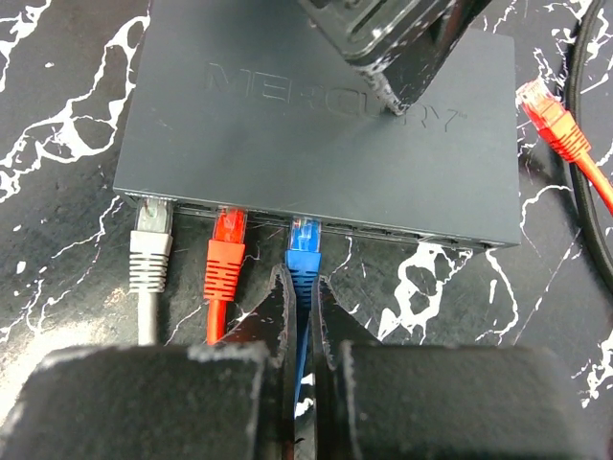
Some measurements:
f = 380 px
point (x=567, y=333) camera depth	6.9 inches
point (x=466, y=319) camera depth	6.6 inches
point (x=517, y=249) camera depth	7.1 inches
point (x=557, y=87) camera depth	8.1 inches
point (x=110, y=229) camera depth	5.8 inches
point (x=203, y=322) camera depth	5.8 inches
